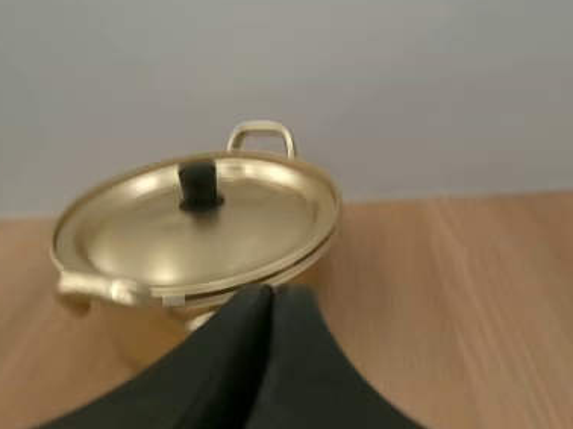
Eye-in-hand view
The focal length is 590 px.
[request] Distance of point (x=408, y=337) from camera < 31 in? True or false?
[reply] True
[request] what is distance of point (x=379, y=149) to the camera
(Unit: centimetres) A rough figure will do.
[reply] About 49 cm
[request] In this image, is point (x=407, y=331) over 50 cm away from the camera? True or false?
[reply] False
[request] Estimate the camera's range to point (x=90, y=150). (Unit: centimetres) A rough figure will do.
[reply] About 51 cm
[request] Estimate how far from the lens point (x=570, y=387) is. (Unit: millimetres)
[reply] About 304 mm
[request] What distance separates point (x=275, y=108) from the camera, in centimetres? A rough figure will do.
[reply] About 47 cm
